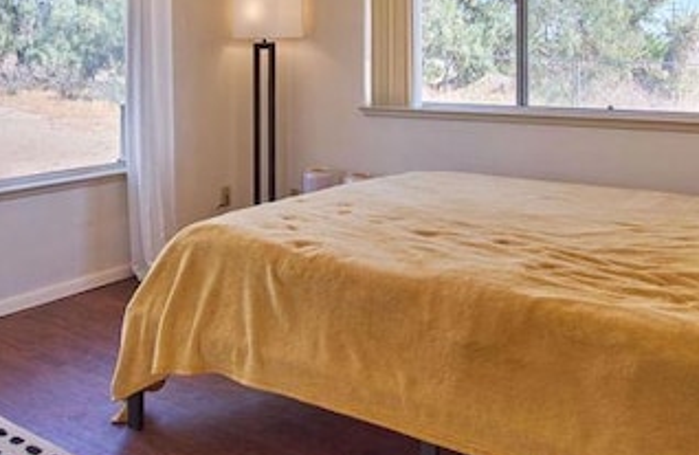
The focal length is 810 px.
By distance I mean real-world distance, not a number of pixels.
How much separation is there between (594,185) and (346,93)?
57.5 inches

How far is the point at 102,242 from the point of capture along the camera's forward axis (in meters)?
4.11

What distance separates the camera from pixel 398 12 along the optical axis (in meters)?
4.35

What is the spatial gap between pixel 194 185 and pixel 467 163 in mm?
1556

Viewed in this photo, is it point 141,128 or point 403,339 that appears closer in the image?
point 403,339

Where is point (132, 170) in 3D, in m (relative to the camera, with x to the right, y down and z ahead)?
(-1.12, -0.30, 4.06)

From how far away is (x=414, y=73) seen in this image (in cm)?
439

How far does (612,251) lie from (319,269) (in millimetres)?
840

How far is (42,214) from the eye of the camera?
378cm

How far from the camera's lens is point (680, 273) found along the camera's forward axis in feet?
7.07

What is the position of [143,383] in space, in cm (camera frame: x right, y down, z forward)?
(-65, 49, 251)

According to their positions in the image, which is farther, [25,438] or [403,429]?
[25,438]

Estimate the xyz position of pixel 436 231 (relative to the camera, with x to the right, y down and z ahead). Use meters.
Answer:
(0.27, 0.01, 2.61)

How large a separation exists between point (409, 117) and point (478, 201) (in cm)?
133

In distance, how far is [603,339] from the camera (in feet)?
5.97

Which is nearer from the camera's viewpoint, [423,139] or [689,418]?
[689,418]

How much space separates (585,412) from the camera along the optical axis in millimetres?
1832

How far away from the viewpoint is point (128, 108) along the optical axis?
401 centimetres

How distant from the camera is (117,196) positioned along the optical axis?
415cm

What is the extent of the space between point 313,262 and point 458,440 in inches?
23.9

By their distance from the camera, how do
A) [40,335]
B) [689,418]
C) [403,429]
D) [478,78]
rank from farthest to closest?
[478,78] > [40,335] > [403,429] > [689,418]

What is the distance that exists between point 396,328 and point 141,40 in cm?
251

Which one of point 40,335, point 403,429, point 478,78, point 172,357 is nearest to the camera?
point 403,429
